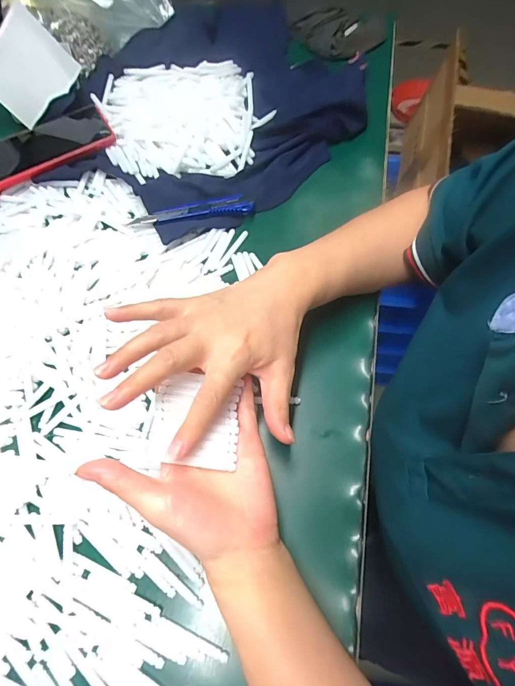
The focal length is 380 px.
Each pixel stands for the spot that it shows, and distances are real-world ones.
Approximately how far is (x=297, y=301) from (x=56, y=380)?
0.23 metres

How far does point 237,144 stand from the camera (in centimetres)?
48.0

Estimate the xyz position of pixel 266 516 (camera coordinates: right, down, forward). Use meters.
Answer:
(0.006, 0.115, 0.244)

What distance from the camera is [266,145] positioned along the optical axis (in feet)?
1.60

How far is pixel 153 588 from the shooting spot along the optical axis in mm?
266

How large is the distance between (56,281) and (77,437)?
0.577 feet

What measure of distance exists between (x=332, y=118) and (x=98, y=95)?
1.047 feet

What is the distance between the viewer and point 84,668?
0.24 meters

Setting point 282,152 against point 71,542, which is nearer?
point 71,542

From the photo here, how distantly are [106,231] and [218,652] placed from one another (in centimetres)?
40.7

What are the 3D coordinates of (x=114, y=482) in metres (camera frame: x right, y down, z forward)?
(-0.084, 0.082, 0.214)

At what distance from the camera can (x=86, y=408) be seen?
330 mm

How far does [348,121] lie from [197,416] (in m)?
0.42

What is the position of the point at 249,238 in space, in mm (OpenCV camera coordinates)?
(-10, -117, 430)

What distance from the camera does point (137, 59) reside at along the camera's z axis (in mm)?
521

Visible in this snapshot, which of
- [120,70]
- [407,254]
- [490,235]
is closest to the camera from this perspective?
[490,235]

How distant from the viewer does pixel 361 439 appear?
1.038 ft

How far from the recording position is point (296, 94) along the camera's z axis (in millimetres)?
471

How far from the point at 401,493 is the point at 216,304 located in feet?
0.61

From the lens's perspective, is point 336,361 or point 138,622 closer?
point 138,622

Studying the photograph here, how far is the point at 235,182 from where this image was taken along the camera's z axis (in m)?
0.46

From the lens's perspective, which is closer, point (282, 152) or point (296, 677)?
point (296, 677)

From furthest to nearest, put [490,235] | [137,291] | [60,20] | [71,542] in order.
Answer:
[60,20]
[137,291]
[71,542]
[490,235]
